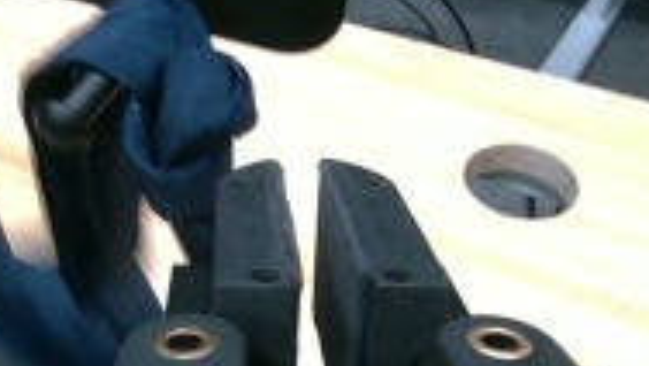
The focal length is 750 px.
Operator: Depth of the end peg at pixel [70, 112] from the viewer?
Robot: The depth is 8.6cm.
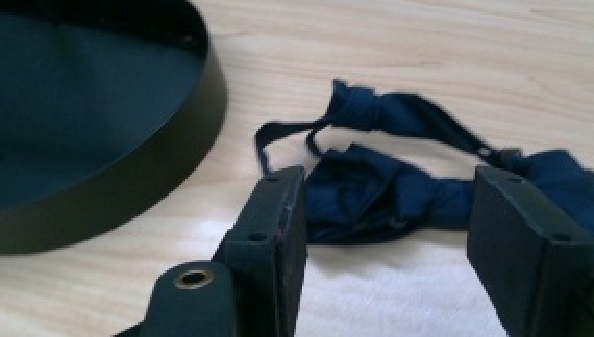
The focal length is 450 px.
Operator: Depth of the tray at pixel [67, 204] from the viewer?
Robot: The depth is 17.3cm.
